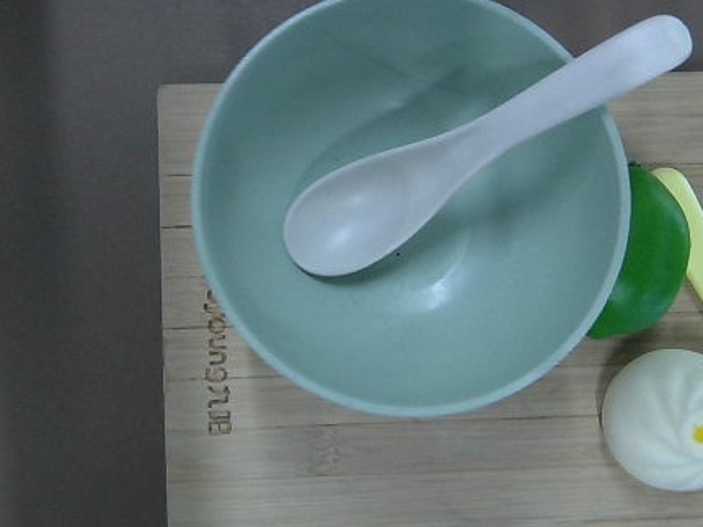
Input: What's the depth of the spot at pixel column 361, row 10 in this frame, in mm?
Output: 240
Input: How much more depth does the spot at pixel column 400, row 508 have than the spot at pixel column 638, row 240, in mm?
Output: 44
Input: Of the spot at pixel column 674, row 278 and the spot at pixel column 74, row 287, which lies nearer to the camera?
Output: spot at pixel column 674, row 278
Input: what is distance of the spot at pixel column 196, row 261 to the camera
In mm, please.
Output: 330
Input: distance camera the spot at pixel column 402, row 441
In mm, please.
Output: 335
